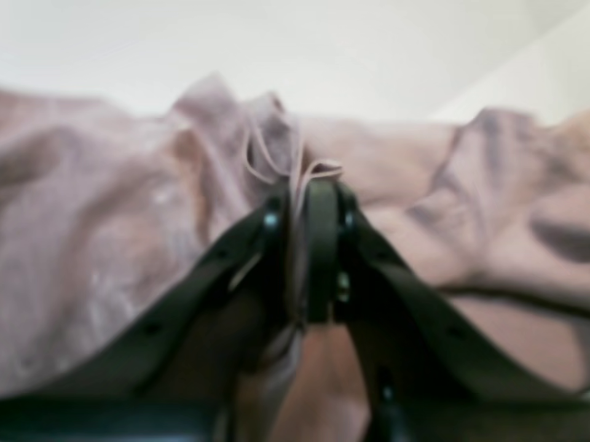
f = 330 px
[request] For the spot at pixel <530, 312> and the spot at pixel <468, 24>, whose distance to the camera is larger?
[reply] The spot at pixel <468, 24>
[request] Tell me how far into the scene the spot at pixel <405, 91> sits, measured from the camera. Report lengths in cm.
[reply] 23.8 cm
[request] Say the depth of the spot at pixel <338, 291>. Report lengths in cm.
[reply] 10.1 cm
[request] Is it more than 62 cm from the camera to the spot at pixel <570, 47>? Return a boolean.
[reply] False
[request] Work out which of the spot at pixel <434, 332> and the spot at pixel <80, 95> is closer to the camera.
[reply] The spot at pixel <434, 332>
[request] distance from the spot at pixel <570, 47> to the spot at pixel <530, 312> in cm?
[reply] 29.4 cm
